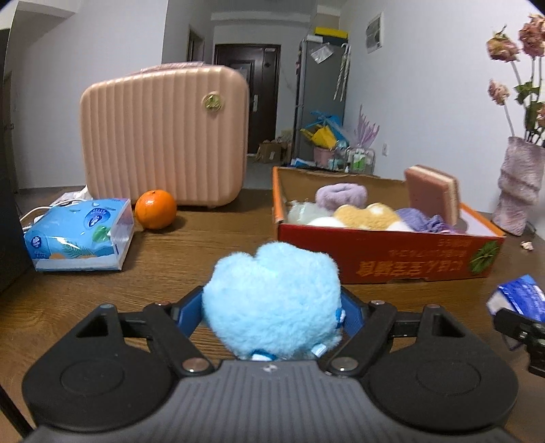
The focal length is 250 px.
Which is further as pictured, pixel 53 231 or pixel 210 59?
pixel 210 59

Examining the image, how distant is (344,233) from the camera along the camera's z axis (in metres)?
0.233

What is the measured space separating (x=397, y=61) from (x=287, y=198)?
1.649 meters

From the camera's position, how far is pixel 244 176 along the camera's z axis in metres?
0.428

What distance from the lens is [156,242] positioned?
323 millimetres

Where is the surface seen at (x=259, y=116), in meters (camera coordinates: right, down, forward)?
(-0.224, -2.025, 4.312)

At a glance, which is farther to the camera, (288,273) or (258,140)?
(258,140)

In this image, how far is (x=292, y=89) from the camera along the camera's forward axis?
4.091 m

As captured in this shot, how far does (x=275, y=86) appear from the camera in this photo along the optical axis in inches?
159.74

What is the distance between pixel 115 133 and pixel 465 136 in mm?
1241

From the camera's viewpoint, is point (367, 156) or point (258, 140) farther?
point (258, 140)

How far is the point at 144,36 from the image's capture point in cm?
180.6

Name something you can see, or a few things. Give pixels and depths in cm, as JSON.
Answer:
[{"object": "table", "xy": [204, 245], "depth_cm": 32.4}, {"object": "blue plush", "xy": [273, 300], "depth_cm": 10.8}, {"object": "box", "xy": [385, 252], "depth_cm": 24.5}]

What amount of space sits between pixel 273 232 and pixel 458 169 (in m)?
1.035

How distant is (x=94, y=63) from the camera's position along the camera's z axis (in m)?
1.850

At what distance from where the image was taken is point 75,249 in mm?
220

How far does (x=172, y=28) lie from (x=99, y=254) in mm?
2946

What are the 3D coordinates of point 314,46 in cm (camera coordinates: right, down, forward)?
(49.0, -204.6, 231.1)
